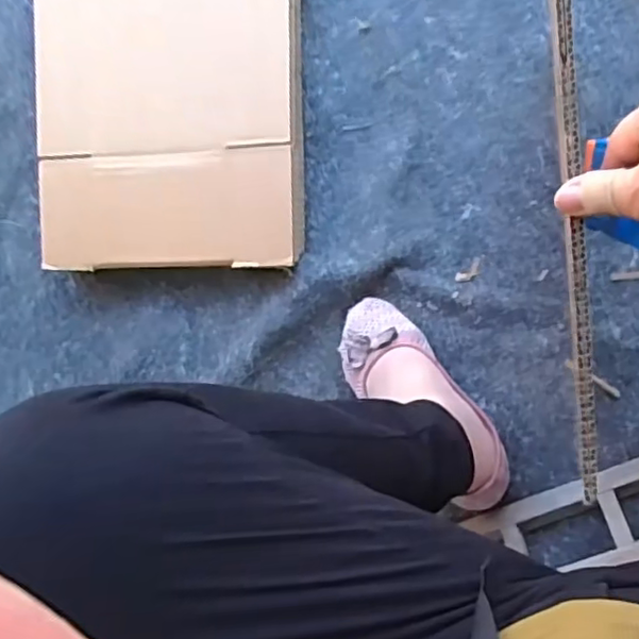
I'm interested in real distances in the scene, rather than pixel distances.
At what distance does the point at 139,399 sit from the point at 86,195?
0.471m

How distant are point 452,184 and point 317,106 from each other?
0.566 feet

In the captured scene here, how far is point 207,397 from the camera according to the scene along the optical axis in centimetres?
39.3

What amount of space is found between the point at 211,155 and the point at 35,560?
0.517 meters

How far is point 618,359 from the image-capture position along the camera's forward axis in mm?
625

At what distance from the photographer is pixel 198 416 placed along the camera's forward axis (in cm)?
38.0

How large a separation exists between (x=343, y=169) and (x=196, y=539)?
47.2 cm

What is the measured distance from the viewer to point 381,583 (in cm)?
38.4

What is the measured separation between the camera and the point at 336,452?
1.595 feet

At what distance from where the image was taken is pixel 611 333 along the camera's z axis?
2.049 feet

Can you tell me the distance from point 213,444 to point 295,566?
81 mm

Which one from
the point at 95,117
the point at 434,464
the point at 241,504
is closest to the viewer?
the point at 241,504

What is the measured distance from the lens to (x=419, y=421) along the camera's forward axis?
1.831 ft

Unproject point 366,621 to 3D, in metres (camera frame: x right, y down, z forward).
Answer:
(0.028, 0.173, 0.375)

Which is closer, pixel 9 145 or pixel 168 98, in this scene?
pixel 168 98

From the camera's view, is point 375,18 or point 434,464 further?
point 375,18

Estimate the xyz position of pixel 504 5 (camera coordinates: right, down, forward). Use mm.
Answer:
(193, -325, 667)

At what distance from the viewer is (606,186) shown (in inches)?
13.33

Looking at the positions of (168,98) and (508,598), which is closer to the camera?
(508,598)

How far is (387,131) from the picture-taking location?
2.316 feet

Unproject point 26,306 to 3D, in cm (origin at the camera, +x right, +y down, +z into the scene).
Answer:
(-34.6, -1.4, 87.4)

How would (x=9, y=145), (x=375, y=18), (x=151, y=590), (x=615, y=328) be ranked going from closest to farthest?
(x=151, y=590)
(x=615, y=328)
(x=375, y=18)
(x=9, y=145)

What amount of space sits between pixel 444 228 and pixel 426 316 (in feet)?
0.314
